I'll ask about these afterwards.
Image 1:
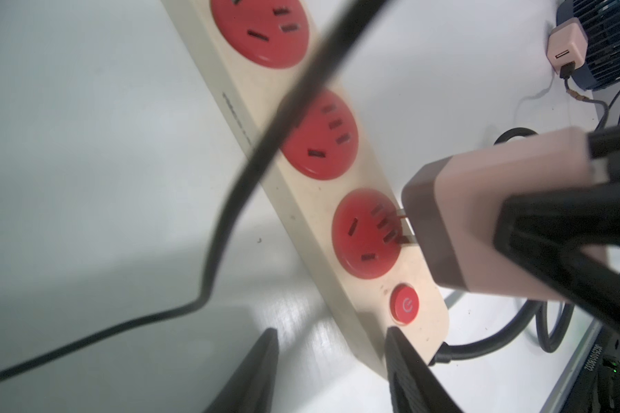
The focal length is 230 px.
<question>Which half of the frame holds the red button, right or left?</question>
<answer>right</answer>
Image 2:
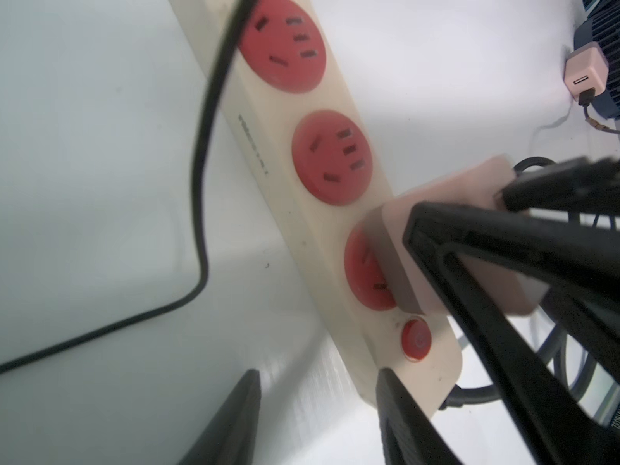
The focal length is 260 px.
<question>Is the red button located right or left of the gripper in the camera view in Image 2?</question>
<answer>right</answer>
